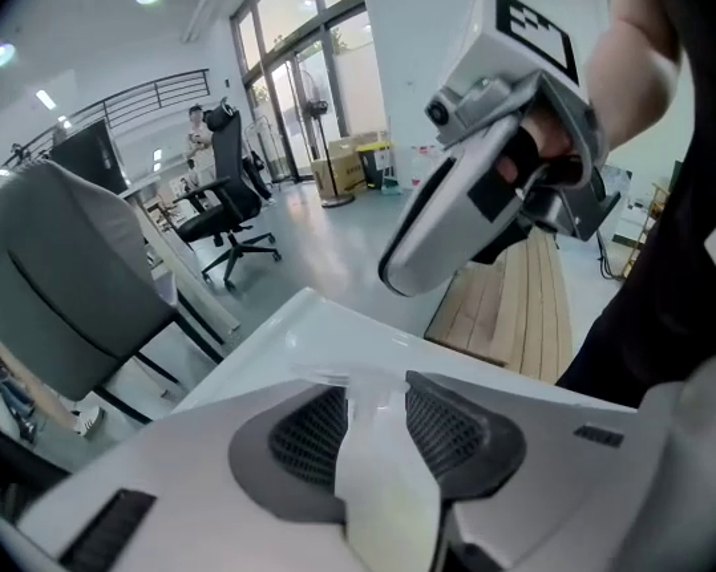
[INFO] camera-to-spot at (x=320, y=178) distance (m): 2.45
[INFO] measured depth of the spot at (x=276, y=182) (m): 4.15
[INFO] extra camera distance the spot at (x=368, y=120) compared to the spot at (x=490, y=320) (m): 1.59
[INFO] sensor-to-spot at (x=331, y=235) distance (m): 1.61
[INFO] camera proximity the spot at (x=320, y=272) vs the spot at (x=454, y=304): spot at (x=454, y=304)
